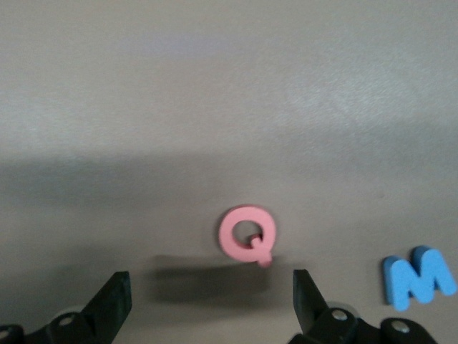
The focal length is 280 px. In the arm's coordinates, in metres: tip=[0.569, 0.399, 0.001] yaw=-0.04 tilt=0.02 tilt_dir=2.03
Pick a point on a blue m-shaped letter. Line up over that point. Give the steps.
Blue m-shaped letter: pixel (430, 274)
Where the gripper would land: (212, 271)
Gap right in the picture: about 0.129 m
Gap up in the picture: about -0.002 m
Picture right, in the arm's axes = (cos(yaw), sin(yaw)) = (cos(-0.04), sin(-0.04)) = (0.999, -0.040)
Picture up, in the arm's axes = (-sin(yaw), cos(yaw)) = (0.040, 0.999)
Move = gap right * picture right + gap up * picture up = 0.129 * (0.999, -0.040) + (-0.002) * (0.040, 0.999) = (0.129, -0.007) m
Target = tip + move = (0.569, 0.399) + (0.129, -0.007) = (0.698, 0.392) m
Distance to move = sqrt(0.129^2 + (-0.007)^2) = 0.129 m
Lined up before moving (within 0.02 m)? 0.129 >= 0.02, so no
